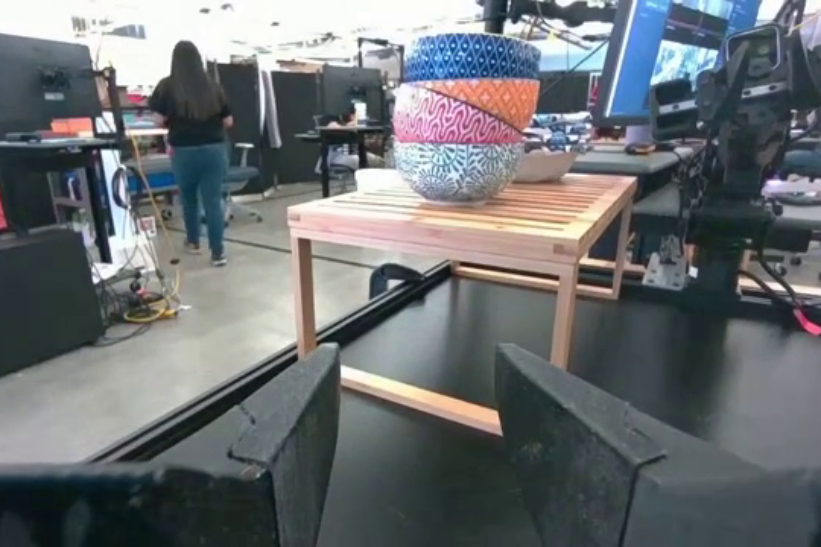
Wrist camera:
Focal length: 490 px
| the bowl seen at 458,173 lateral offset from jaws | 2.3 inches right. |
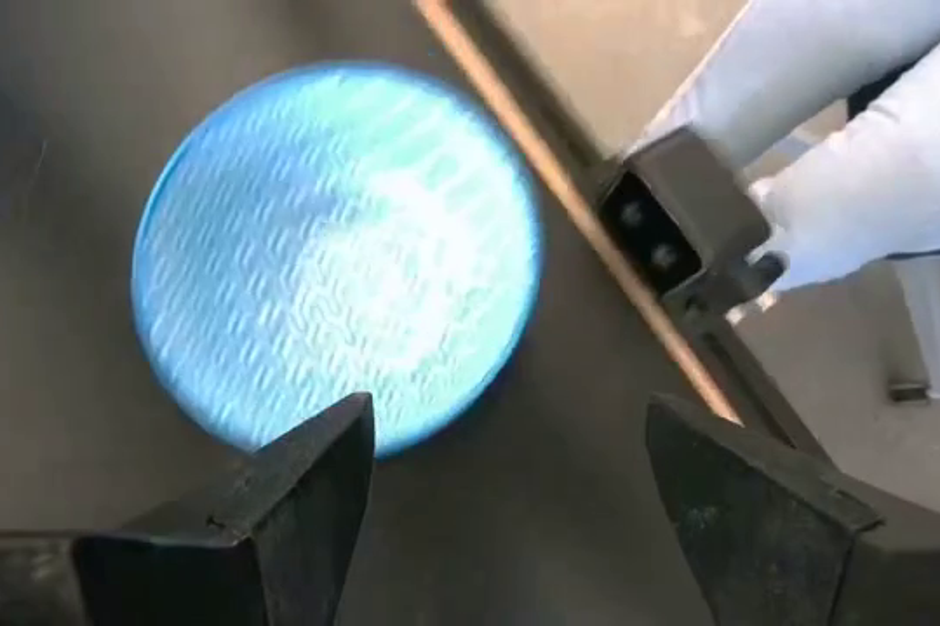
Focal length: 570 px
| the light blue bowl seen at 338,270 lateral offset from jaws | 2.0 inches left. |
